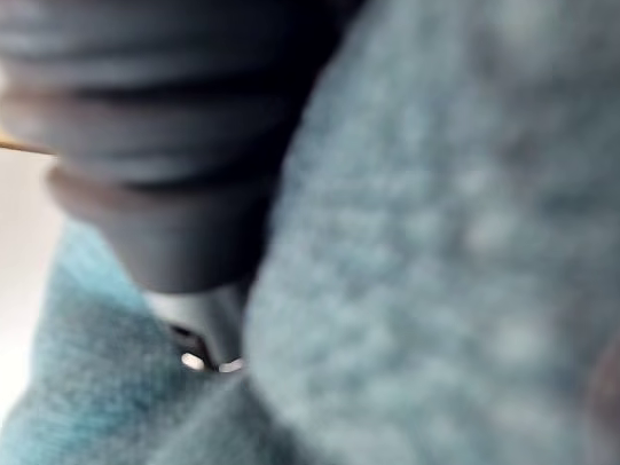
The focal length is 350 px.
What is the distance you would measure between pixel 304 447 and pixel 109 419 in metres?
0.048

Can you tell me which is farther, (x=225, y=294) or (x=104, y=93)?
(x=225, y=294)

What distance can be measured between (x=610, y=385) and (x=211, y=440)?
2.57 inches

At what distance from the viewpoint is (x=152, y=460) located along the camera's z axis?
73mm

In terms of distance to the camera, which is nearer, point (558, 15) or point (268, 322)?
point (558, 15)

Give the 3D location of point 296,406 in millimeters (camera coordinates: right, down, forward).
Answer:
(-2, 30, 60)

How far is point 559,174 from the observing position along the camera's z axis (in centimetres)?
4.0

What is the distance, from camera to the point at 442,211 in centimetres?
4.6

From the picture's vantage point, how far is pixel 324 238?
58mm

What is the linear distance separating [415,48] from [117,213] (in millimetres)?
54

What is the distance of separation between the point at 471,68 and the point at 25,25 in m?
0.057

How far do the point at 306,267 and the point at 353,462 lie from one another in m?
0.031

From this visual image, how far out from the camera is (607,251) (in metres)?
0.036

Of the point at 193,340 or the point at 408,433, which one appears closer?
the point at 408,433

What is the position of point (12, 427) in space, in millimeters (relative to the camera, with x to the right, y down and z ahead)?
(-71, 46, 83)

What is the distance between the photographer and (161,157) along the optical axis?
5.8 centimetres

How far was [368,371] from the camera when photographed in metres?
0.049

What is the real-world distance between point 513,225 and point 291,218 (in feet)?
0.118

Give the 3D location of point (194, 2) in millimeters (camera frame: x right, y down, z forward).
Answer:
(-16, -33, 51)

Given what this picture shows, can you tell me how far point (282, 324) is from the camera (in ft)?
0.209

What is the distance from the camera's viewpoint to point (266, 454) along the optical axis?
63mm
